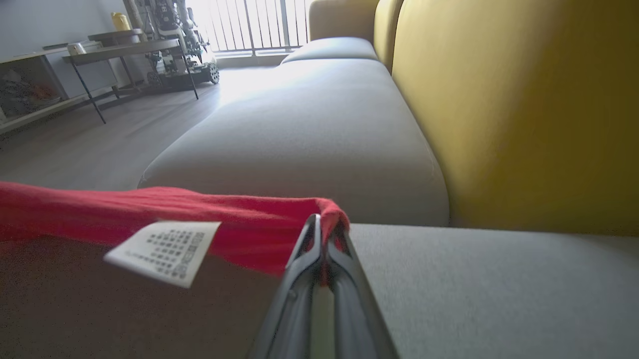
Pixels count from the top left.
So how far is the surface at [143, 158] from the surface at [443, 75]? Use metres. Return JSON.
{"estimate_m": 1.365}
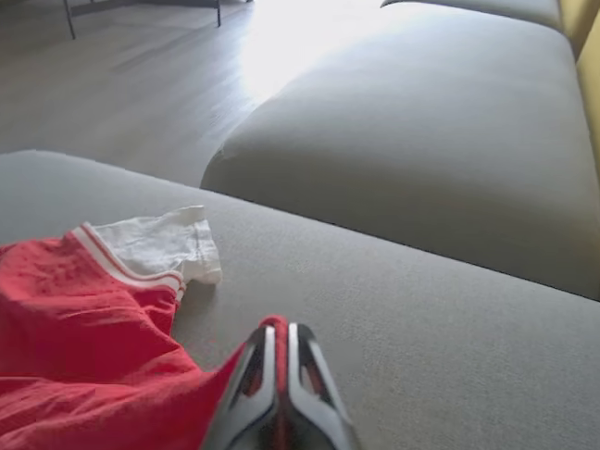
So how far is the surface at [87, 121] from the surface at [492, 428]? Use metres. Return JSON.
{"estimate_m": 1.460}
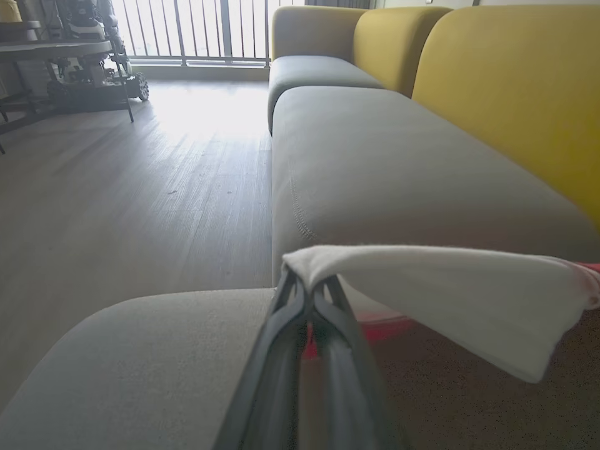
So how far is the surface at [265, 129] from the mustard-yellow backrest at [563, 112]? Use metres. Return JSON.
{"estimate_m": 1.399}
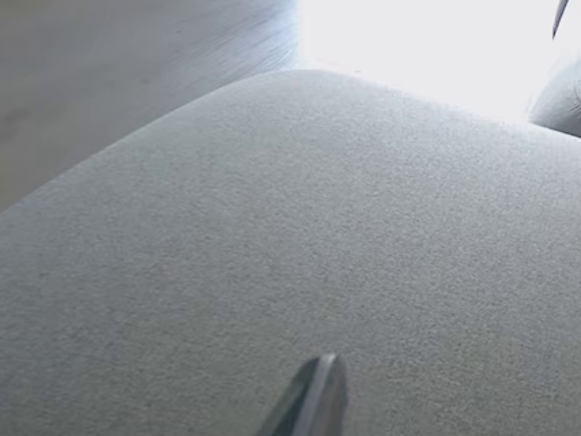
So how far is the surface at [275, 322] from the surface at [8, 311]? Use metres. Return JSON.
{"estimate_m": 0.099}
